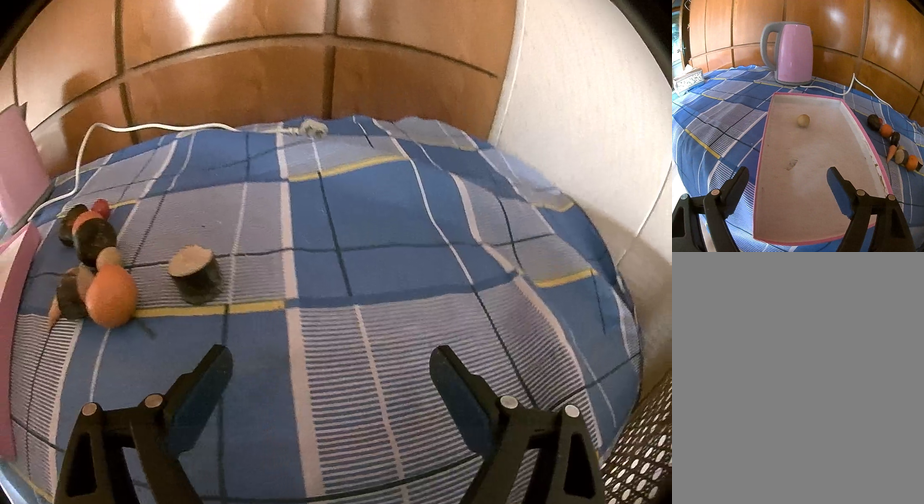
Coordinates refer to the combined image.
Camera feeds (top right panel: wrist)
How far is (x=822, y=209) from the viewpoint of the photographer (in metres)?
0.125

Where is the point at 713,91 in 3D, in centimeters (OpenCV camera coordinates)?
(-33.3, -14.8, 37.7)

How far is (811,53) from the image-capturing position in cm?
37.9

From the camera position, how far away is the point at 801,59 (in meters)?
0.370

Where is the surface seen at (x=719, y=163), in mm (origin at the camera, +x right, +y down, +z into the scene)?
(-128, 60, 158)

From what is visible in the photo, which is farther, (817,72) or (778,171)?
(817,72)

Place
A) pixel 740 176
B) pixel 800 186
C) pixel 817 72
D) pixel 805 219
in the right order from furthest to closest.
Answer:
pixel 817 72 → pixel 800 186 → pixel 805 219 → pixel 740 176

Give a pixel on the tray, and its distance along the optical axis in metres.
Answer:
(862, 132), 0.219 metres

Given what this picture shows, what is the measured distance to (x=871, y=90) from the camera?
17.51 inches

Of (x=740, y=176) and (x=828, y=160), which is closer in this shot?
(x=740, y=176)

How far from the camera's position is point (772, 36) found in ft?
1.628

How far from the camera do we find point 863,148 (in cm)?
20.9

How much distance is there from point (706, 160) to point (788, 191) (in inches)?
6.06

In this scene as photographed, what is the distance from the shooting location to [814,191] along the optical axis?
0.476 ft

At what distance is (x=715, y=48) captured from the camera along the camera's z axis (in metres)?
0.621

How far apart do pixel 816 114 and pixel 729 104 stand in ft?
0.803

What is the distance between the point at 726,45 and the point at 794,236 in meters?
0.994

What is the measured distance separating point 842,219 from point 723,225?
14.7 cm
